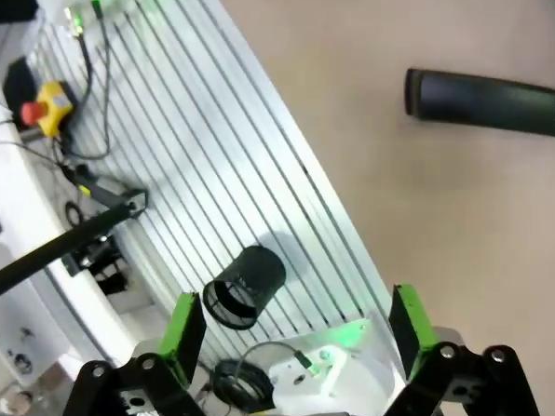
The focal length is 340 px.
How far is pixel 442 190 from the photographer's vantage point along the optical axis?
229mm

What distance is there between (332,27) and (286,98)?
0.066m

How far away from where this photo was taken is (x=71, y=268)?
22.00 inches

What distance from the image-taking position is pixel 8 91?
2.127 ft

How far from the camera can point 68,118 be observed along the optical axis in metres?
0.565

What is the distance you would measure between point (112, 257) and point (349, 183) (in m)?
0.538

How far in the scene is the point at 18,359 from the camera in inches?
22.50

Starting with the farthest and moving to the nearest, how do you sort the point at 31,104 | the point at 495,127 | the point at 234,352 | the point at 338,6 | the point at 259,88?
the point at 234,352 → the point at 31,104 → the point at 259,88 → the point at 338,6 → the point at 495,127

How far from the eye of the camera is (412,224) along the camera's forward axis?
9.80 inches

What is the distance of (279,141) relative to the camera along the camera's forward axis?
1.406 ft

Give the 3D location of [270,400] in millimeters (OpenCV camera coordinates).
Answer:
(-13, 368, 575)

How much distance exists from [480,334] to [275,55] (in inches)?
11.75

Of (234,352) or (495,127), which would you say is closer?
(495,127)

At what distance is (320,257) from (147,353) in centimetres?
38.3

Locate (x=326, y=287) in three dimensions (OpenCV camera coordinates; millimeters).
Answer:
(71, 115, 479)

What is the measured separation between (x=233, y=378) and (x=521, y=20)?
70.2 centimetres

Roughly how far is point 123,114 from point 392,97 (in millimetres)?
454

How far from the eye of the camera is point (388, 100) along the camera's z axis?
0.223 meters

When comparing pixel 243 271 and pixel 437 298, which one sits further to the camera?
pixel 243 271

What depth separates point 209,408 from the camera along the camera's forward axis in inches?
25.01

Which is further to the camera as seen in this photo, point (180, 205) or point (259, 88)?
point (180, 205)

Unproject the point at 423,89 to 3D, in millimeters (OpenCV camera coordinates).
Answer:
(80, -65, 166)

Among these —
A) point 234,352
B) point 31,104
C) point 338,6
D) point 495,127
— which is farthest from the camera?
point 234,352
